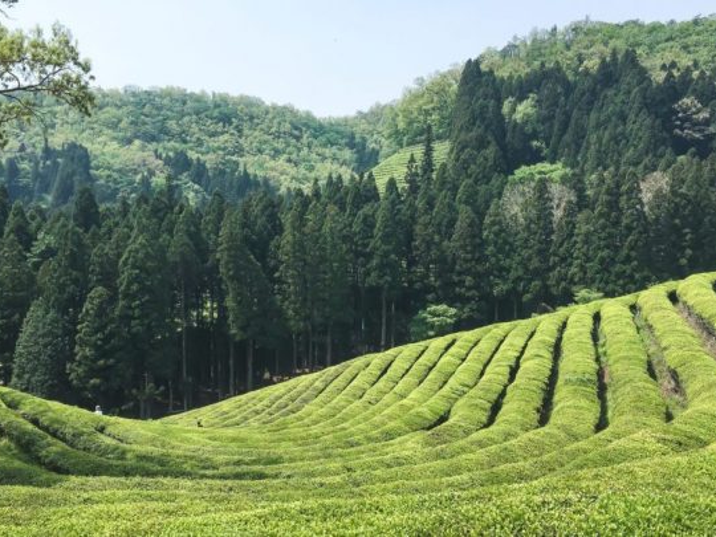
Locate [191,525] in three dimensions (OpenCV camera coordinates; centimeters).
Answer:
(-256, 397, 1024)

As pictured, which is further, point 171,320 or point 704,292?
point 171,320

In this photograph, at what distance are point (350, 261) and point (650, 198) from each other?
35.9 meters

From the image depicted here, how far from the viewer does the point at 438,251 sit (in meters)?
74.1

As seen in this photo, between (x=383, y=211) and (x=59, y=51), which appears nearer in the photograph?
(x=59, y=51)

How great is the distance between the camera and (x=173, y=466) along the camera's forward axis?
20649 millimetres

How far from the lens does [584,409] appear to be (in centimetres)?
2468

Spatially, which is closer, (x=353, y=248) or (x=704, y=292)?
(x=704, y=292)

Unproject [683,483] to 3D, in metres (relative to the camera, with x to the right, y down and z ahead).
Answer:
(5.71, 3.77, 11.45)

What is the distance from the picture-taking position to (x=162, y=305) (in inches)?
2341

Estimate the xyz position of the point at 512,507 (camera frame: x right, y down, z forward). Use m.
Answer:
(2.25, 3.48, 9.57)

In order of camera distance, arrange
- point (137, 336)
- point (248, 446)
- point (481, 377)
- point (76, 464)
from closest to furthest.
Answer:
point (76, 464)
point (248, 446)
point (481, 377)
point (137, 336)

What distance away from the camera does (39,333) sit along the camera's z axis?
54594 mm

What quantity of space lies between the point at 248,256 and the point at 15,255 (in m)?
20.7

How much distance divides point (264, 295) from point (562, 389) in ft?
133

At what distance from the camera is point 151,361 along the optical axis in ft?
190

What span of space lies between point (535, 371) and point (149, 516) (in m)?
22.6

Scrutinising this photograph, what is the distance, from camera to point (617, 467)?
13277 millimetres

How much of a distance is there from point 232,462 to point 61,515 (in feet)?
29.9

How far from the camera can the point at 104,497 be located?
15471 millimetres

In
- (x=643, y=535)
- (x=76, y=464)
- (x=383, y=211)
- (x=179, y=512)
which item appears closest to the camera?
(x=643, y=535)

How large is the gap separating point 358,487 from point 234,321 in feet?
154

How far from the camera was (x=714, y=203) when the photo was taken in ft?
240
